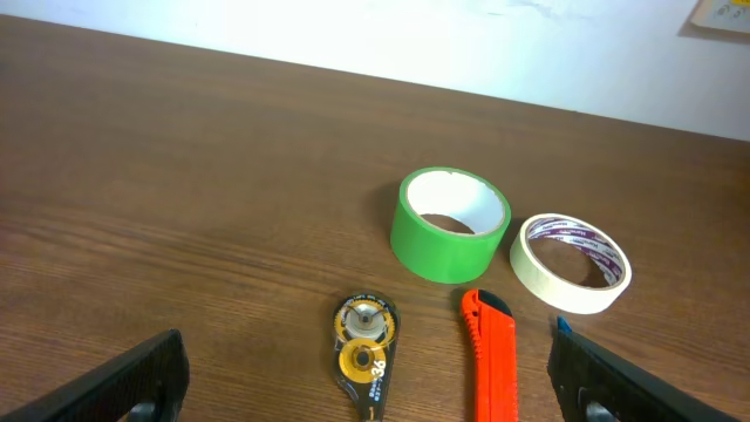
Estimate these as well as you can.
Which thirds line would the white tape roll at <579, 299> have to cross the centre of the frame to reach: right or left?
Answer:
left
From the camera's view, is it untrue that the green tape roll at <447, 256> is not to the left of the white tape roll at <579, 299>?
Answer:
yes
